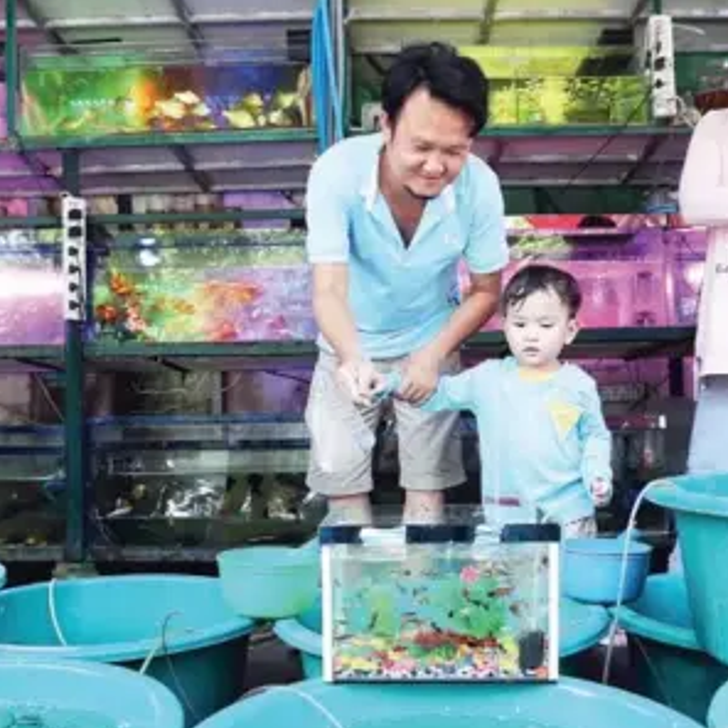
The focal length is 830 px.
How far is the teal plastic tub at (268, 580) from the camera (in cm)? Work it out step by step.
Endpoints: (218, 580), (319, 580)
Physical span ≈ 18.5 cm
Apparent span = 319 - 218 = 101 px
Depth = focal length × physical span / apparent span = 830 × 18.5 / 101 = 152.0 cm
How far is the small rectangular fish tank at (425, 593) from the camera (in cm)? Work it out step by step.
Endpoints: (320, 601), (560, 599)
Physical span ≈ 38.4 cm
Apparent span = √((560 - 320)² + (601 - 599)²) = 240 px
Depth = focal length × physical span / apparent span = 830 × 38.4 / 240 = 132.8 cm
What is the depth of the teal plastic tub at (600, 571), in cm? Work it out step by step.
Endpoints: (561, 571), (649, 571)
Physical span ≈ 17.0 cm
Apparent span = 649 - 561 = 88 px
Depth = focal length × physical span / apparent span = 830 × 17.0 / 88 = 160.3 cm
